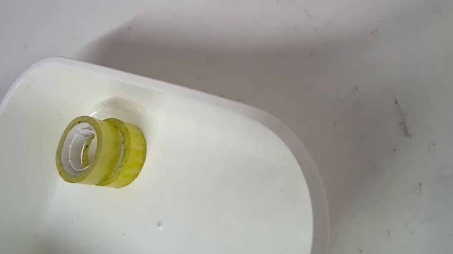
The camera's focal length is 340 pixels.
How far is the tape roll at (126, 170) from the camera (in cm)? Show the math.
Actual size ≈ 4.5 cm
Edge pixels: (119, 187), (127, 123)
Apparent size = √((127 - 119)² + (187 - 123)²) = 64 px
Depth = focal length × actual size / apparent size = 340 × 4.5 / 64 = 23.9 cm
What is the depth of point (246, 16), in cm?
25.8
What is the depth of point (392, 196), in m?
0.185
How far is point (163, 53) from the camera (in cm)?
28.4
